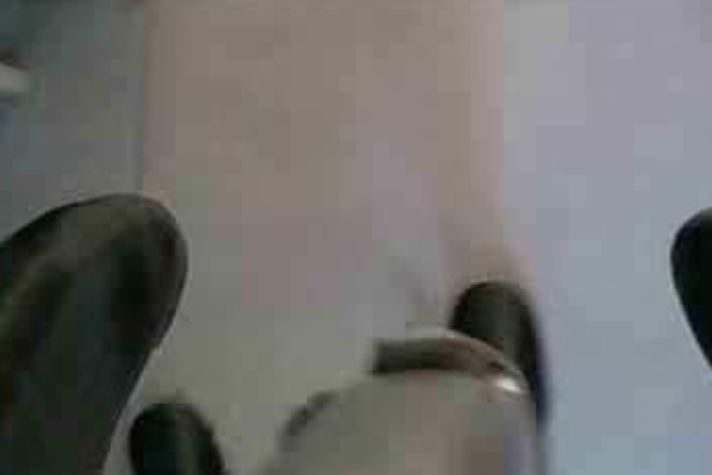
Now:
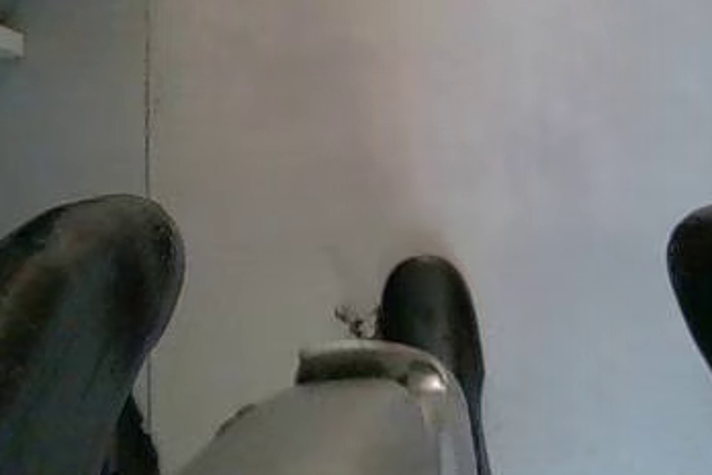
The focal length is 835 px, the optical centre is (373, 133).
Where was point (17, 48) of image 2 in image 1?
[22, 86]
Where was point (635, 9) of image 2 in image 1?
[627, 81]
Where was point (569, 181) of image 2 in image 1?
[554, 250]
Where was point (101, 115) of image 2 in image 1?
[96, 159]
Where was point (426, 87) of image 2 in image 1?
[416, 148]
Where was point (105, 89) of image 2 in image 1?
[102, 133]
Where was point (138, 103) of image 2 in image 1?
[133, 149]
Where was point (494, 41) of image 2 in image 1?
[485, 106]
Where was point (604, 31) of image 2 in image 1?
[596, 102]
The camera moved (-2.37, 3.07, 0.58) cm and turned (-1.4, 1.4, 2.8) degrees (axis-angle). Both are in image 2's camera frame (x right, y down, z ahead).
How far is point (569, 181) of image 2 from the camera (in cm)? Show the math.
Match in image 1: (554, 250)
Lens distortion: small
With the camera's turn undone = (554, 250) rotated by (1.4, -1.4, -2.8) degrees = (537, 220)
Parallax in y = 220 - 181 = 39 px
Pixels from centre = 220 - 133 = 87 px
Depth = (focal length * move down - pixels from centre * move ahead) / parallax = (835 * 3.07 - 87 * 0.58) / 39 = (2563.45 - 50.46) / 39 = 2512.99 / 39 = 64.4 cm
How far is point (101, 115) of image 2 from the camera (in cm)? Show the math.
Match in image 1: (96, 159)
Lens distortion: small
With the camera's turn undone = (96, 159) rotated by (1.4, -1.4, -2.8) degrees = (74, 153)
Parallax in y = 153 - 115 = 38 px
Pixels from centre = 153 - 133 = 20 px
Depth = (focal length * move down - pixels from centre * move ahead) / parallax = (835 * 3.07 - 20 * 0.58) / 38 = (2563.45 - 11.6) / 38 = 2551.85 / 38 = 67.2 cm
